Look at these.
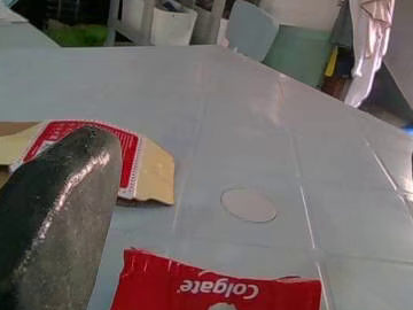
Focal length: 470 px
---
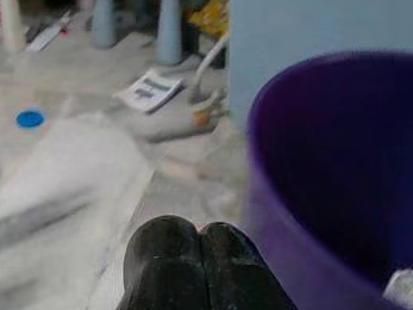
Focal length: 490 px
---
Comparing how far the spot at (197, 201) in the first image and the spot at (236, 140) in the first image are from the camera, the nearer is the spot at (197, 201) in the first image.
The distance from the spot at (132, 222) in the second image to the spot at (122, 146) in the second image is 10.2 inches.
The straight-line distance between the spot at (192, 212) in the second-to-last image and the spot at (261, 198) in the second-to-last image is 2.8 inches.
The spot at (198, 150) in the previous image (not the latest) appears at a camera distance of 18.0 inches.
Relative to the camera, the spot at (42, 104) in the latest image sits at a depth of 52.3 inches.
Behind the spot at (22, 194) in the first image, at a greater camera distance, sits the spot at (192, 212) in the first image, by 11.4 inches.
